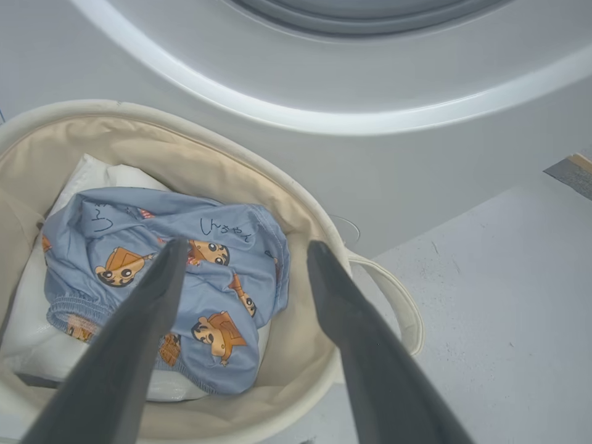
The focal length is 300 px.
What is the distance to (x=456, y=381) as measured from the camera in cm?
53.4

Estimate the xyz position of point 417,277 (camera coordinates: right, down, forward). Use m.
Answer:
(0.225, 0.105, 0.605)

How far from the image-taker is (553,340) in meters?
0.71

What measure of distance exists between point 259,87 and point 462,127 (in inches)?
6.67

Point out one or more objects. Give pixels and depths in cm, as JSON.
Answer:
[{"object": "white padded cloth", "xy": [29, 345], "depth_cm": 20.7}, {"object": "clothes", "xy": [109, 246], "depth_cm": 24.1}]

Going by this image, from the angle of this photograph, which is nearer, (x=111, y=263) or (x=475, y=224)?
(x=111, y=263)

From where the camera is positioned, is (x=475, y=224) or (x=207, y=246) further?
(x=475, y=224)

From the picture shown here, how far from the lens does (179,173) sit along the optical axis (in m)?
0.29

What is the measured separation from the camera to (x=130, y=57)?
21.0 cm

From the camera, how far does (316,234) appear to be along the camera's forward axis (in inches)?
11.21

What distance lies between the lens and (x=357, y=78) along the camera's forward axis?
243mm

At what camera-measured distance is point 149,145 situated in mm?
267

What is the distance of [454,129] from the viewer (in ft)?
0.86

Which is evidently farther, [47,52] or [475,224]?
[475,224]

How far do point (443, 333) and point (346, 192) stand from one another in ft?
1.26

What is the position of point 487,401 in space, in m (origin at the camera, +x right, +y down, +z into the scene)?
(0.319, 0.301, 0.541)

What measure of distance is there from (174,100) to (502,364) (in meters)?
0.71

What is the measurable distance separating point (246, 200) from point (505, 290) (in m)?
0.68
